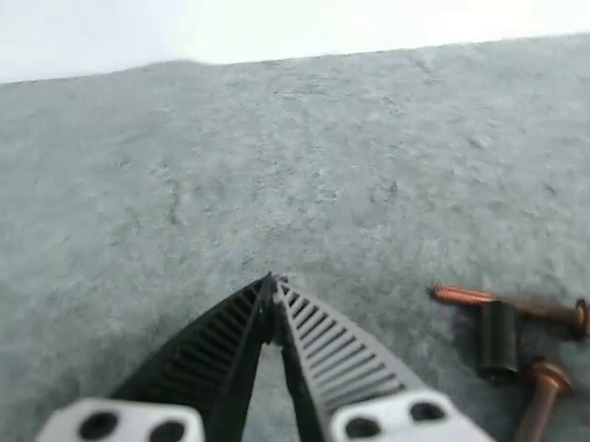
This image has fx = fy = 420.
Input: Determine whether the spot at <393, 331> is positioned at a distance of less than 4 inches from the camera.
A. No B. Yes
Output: A.
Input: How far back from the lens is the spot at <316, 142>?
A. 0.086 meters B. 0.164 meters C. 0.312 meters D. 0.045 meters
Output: C.
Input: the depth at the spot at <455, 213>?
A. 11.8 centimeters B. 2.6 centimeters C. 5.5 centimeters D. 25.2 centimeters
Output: D.
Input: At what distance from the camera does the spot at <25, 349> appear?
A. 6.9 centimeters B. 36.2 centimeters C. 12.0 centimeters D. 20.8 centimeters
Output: D.
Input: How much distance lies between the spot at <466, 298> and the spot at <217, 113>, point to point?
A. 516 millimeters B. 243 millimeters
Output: B.
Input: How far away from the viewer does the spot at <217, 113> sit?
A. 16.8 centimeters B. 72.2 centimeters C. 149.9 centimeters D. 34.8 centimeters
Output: D.
